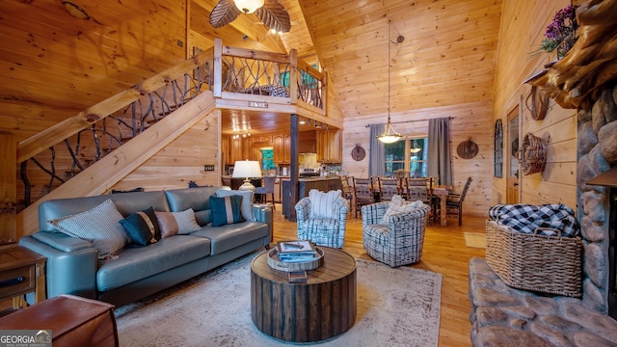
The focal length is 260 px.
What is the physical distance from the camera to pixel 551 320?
148 centimetres

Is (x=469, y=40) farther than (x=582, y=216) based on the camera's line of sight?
Yes

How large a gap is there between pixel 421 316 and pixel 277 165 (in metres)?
7.09

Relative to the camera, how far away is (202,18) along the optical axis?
250 inches

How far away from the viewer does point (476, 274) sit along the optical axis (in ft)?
6.93

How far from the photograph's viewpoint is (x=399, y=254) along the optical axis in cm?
299

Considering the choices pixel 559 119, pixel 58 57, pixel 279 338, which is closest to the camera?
pixel 279 338

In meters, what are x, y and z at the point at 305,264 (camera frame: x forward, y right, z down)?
(1.96, -0.03, 0.68)

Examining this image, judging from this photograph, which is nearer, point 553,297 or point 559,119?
point 553,297

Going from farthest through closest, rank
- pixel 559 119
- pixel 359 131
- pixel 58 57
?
1. pixel 359 131
2. pixel 58 57
3. pixel 559 119

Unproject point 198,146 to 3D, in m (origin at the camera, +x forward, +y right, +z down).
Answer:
(4.64, -1.97, -0.47)

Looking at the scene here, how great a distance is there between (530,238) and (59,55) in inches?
238

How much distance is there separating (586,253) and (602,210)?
32 centimetres

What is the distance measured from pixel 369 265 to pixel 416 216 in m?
0.79

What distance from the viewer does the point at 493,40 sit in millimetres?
4980

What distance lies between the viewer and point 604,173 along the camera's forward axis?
4.79 ft

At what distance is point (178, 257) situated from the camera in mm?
2375

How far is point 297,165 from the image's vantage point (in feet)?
18.2

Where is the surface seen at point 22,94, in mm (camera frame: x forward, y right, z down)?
(3543, -3893, -1070)

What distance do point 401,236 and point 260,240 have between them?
1.77m

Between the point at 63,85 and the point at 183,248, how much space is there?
11.7 ft

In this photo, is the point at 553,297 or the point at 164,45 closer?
the point at 553,297

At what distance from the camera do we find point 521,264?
1819 mm
